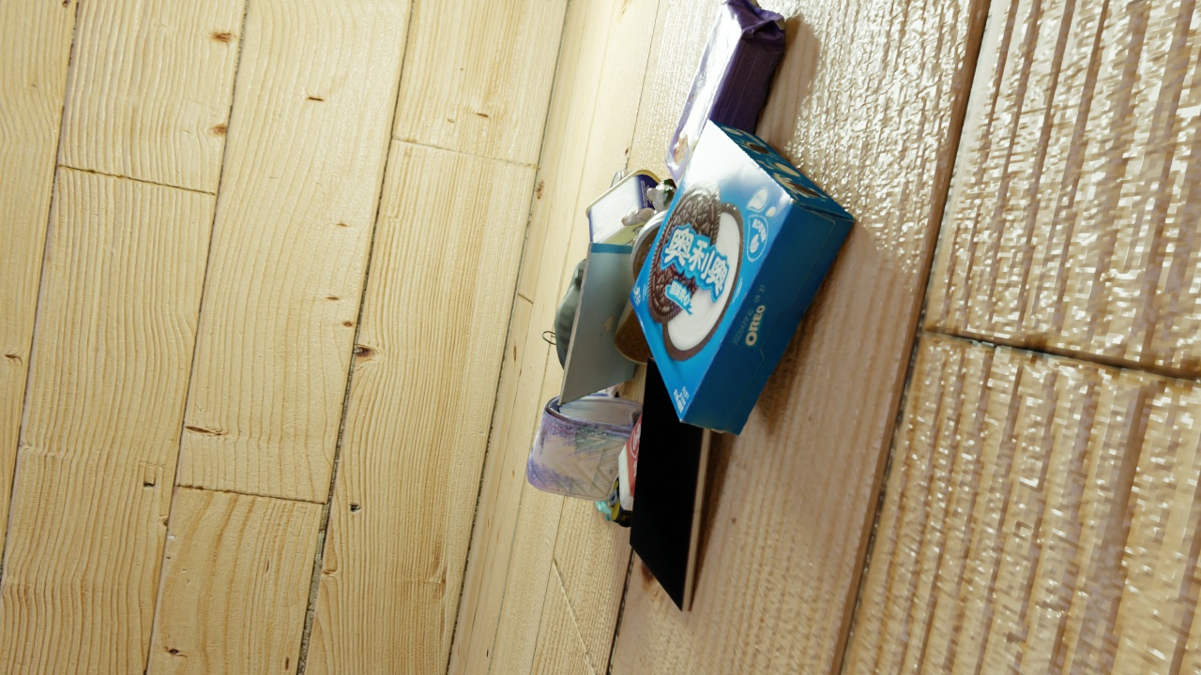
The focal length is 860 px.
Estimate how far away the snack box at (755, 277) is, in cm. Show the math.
Opposite edges: (801, 172), (678, 418)
Real size ≈ 23.6 cm
Apparent size = √((801 − 678)² + (418 − 172)²) = 275 px
Distance = focal length × real size ÷ apparent size = 860 × 23.6 ÷ 275 = 73.8 cm
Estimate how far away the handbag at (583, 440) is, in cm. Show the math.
Opposite edges: (597, 392), (564, 496)
Real size ≈ 13.8 cm
Apparent size = √((597 − 564)² + (496 − 392)²) = 109 px
Distance = focal length × real size ÷ apparent size = 860 × 13.8 ÷ 109 = 108.9 cm
